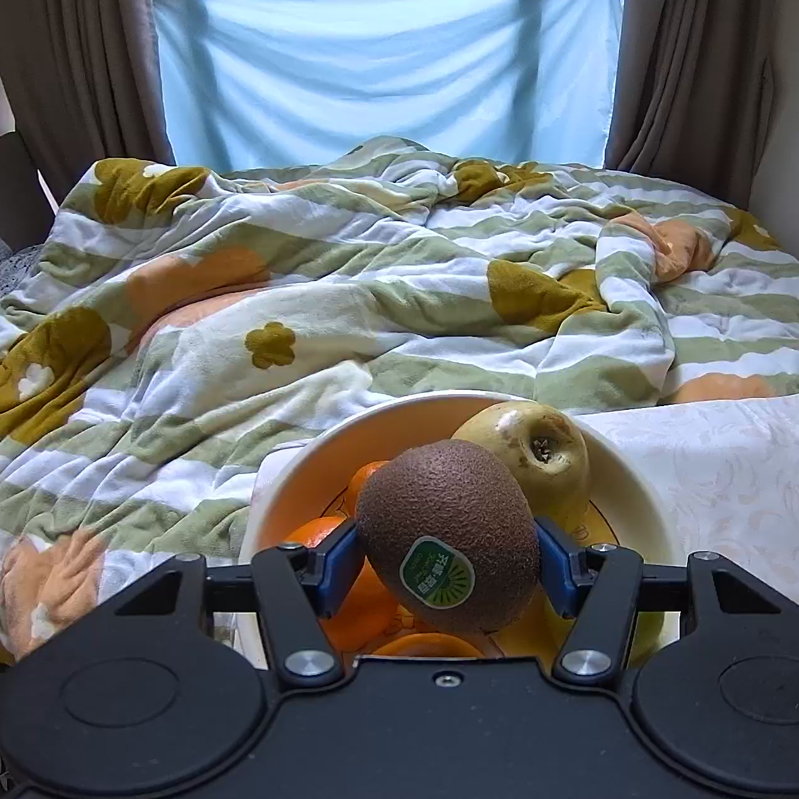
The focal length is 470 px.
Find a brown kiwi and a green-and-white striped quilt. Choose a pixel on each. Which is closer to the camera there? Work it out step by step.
Brown kiwi: pixel (446, 527), depth ≈ 11.6 cm
Green-and-white striped quilt: pixel (197, 320), depth ≈ 56.9 cm
Compare the depths: 11.6 < 56.9
Answer: brown kiwi
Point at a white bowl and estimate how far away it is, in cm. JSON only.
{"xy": [309, 485], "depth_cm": 21.8}
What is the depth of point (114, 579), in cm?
37.7
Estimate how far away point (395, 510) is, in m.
0.121
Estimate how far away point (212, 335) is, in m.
0.542
